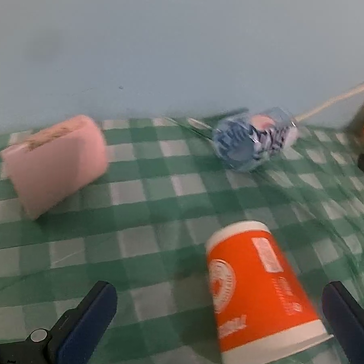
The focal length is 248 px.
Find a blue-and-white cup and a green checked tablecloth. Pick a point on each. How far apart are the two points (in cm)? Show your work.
Blue-and-white cup: pixel (252, 140), depth ≈ 26.4 cm
Green checked tablecloth: pixel (139, 221), depth ≈ 23.8 cm
Difference across the image ≈ 14.5 cm
Depth difference = 26.4 − 23.8 = 2.6 cm
Straight-line distance = √(difference across the image² + depth difference²) = √(14.5² + 2.6²) = 14.7 cm
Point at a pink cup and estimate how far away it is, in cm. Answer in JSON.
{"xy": [59, 164], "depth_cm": 17.7}
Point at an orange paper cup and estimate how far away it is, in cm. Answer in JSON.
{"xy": [260, 293], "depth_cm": 15.8}
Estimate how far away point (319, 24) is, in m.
0.261
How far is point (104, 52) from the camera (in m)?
0.222
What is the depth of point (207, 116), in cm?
36.5
